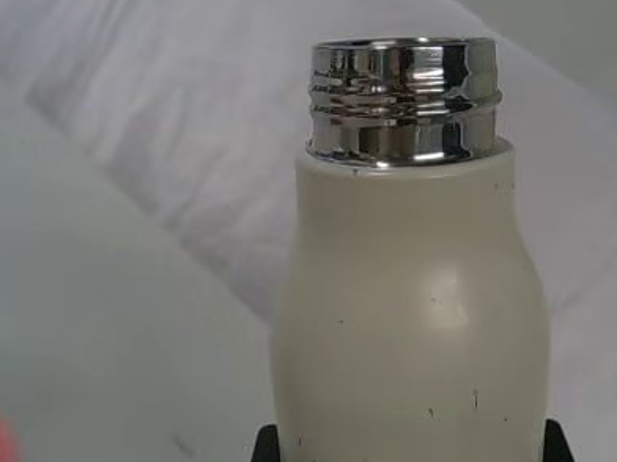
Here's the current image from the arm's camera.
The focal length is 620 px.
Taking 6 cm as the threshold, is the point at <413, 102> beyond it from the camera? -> yes
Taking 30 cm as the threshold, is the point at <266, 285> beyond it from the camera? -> yes
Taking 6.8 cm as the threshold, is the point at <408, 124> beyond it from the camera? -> yes
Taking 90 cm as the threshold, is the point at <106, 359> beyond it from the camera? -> no
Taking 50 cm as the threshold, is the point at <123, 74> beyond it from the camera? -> yes
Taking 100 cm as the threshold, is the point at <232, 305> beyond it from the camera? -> no
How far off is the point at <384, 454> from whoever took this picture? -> 12.5 cm
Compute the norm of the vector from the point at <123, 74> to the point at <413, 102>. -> 64.3 cm
